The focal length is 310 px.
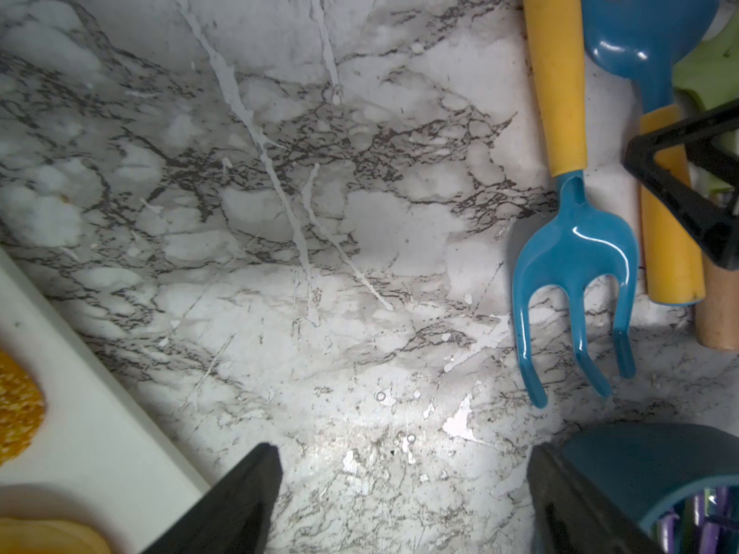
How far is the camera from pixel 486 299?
0.554 feet

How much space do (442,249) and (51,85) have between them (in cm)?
18.3

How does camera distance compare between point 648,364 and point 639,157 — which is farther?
point 648,364

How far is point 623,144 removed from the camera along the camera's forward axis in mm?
167

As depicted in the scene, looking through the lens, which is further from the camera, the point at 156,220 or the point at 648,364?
the point at 648,364

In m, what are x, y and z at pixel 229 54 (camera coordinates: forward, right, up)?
(0.147, -0.061, 0.093)

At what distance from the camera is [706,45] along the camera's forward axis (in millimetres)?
156

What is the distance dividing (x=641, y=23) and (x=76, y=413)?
32.4 centimetres

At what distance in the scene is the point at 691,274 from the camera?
153 millimetres

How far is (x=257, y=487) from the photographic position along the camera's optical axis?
0.09 m

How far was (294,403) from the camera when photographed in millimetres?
166

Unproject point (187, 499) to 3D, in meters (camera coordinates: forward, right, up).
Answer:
(0.164, -0.090, -0.105)

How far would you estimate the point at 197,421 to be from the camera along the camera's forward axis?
16.4 cm

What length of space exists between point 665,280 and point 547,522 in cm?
16.3

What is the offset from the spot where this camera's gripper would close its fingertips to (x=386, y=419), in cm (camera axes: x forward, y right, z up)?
(7.7, 0.1, -2.2)

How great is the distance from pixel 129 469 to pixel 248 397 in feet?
0.20

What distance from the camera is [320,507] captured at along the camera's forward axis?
17.3 cm

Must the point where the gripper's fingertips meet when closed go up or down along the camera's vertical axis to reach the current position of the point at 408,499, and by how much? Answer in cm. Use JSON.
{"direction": "down", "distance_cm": 7.0}

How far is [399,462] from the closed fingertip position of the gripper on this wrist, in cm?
9.4

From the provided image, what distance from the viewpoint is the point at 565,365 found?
0.18 m

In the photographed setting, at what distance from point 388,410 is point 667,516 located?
0.15 metres

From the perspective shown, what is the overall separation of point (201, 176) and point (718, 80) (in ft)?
0.93

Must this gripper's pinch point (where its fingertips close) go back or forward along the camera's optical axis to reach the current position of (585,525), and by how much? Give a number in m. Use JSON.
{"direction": "back", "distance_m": 0.039}

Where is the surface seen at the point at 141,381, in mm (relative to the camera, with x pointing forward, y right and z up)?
(160, -108, -47)

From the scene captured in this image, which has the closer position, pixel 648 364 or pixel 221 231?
pixel 221 231
